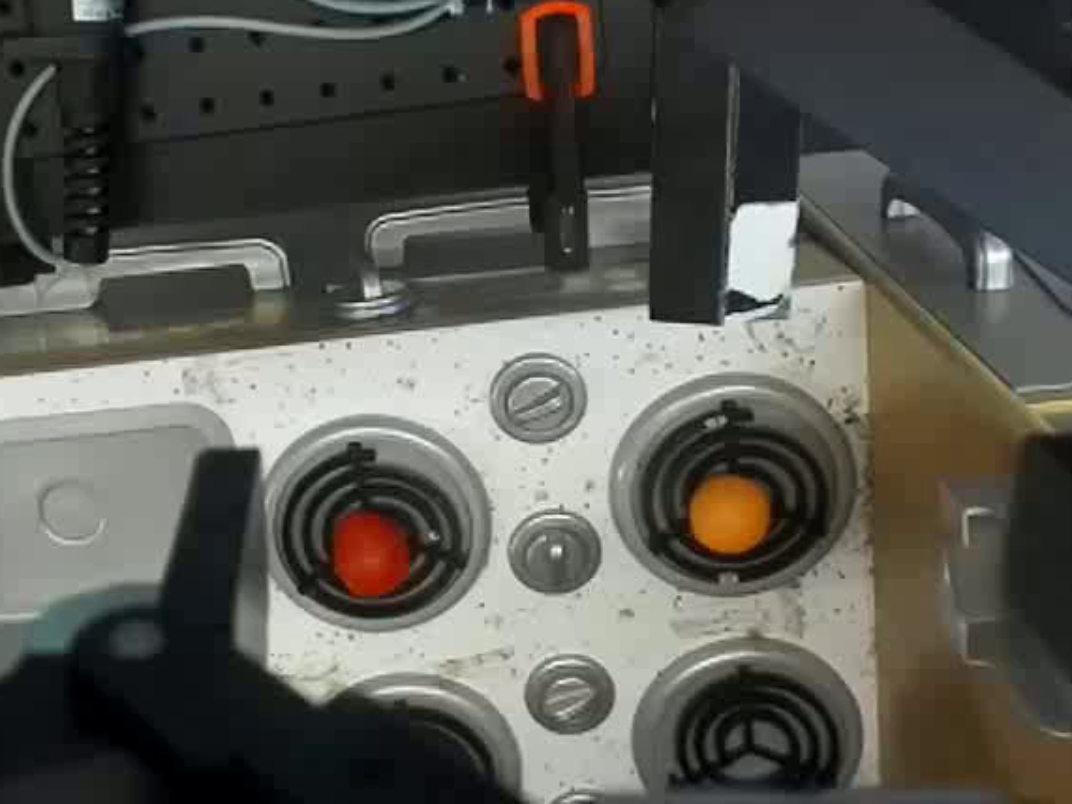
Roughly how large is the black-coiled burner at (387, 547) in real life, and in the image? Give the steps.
Real span ≈ 10.6 cm
Opposite edges: (286, 497), (454, 581)
Apparent span = sqrt((454 - 286)^2 + (581 - 497)^2) = 188 px
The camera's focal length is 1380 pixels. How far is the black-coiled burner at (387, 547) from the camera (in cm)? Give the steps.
Depth = focal length * real span / apparent span = 1380 * 10.6 / 188 = 77.8 cm
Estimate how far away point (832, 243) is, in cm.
78.2
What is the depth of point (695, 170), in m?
0.57
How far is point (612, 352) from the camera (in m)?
0.75
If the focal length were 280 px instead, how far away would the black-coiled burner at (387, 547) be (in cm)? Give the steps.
Depth = focal length * real span / apparent span = 280 * 10.6 / 188 = 15.8 cm
